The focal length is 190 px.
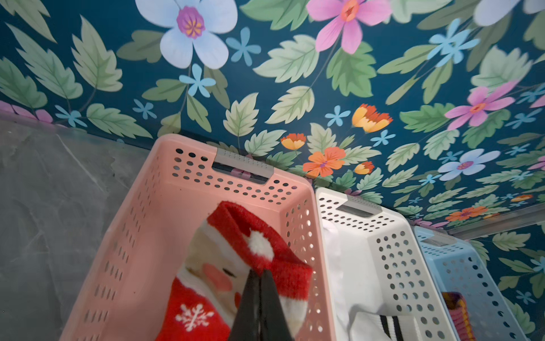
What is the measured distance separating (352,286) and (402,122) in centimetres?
25.8

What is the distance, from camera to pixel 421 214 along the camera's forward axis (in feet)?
1.706

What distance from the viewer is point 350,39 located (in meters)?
0.193

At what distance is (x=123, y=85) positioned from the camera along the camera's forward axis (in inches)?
8.77

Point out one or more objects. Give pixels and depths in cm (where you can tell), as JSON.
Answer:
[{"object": "red Santa sock", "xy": [236, 236]}, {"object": "pink basket", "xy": [165, 182], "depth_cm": 26.5}]

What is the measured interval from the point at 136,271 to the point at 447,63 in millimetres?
405

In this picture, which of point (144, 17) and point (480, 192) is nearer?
point (144, 17)

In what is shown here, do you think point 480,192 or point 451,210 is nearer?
point 480,192

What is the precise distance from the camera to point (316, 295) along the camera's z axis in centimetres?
21.2

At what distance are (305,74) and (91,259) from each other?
29.7 cm

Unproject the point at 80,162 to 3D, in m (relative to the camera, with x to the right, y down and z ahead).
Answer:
(-0.228, -0.011, 0.237)

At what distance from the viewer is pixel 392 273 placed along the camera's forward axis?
337mm

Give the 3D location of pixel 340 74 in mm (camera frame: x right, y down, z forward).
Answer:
(90, -106, 220)

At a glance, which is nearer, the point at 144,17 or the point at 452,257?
the point at 144,17

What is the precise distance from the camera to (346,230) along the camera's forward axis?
0.371 meters

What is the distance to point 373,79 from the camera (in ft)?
0.740

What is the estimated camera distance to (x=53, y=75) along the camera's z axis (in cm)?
21.1

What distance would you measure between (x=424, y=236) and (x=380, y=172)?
0.140 meters
